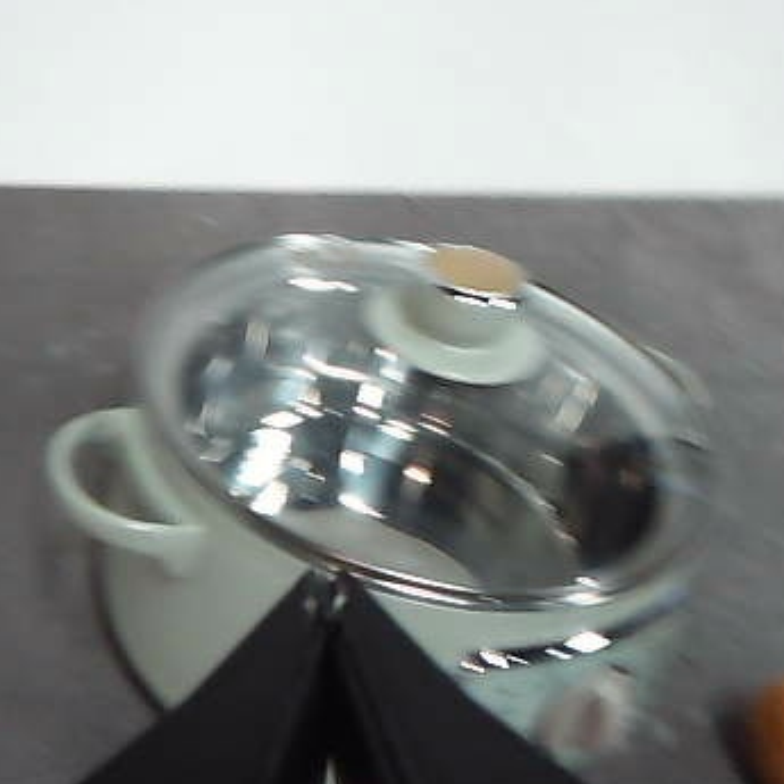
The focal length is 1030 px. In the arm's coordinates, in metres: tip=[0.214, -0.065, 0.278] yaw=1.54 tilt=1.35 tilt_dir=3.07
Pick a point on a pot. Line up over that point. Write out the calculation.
Pot: pixel (376, 532)
Where the gripper would land: below the image
Offset right in the image ≈ 0.073 m
Offset up in the image ≈ 0.308 m
Image right, in the arm's axes = (cos(yaw), sin(yaw)) = (cos(1.54), sin(1.54)) = (0.031, 1.000)
Image up, in the arm's axes = (-sin(yaw), cos(yaw)) = (-1.000, 0.031)
Move = offset right · image right + offset up · image up = 0.073 · (0.031, 1.000) + 0.308 · (-1.000, 0.031) = (-0.306, 0.083) m
New position = tip + move = (0.214, -0.065) + (-0.306, 0.083) = (-0.092, 0.018) m
Length of the move = √((-0.306)² + 0.083²) = 0.317 m
Lined up already (within 0.02 m)? 0.317 ≥ 0.02, so no
